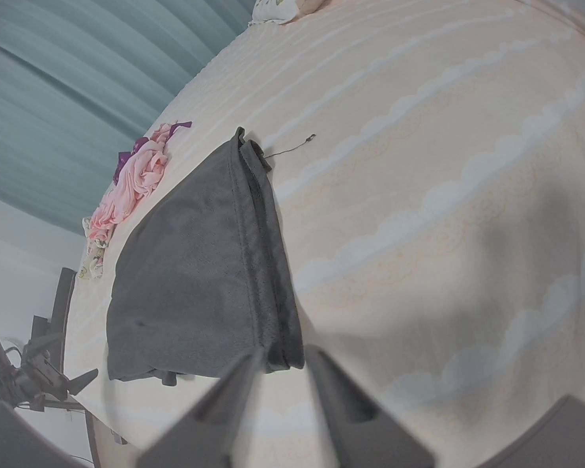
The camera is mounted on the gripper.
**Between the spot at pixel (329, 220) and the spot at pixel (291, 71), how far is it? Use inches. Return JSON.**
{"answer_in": 10.0}

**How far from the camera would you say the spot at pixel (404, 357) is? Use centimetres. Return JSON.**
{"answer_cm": 7.9}

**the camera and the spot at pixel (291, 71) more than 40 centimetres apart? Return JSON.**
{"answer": false}

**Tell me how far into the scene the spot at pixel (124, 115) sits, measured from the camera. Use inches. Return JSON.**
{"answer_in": 44.3}

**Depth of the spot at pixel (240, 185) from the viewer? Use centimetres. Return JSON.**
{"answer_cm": 16.3}

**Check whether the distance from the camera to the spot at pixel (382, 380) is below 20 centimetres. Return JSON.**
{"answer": true}

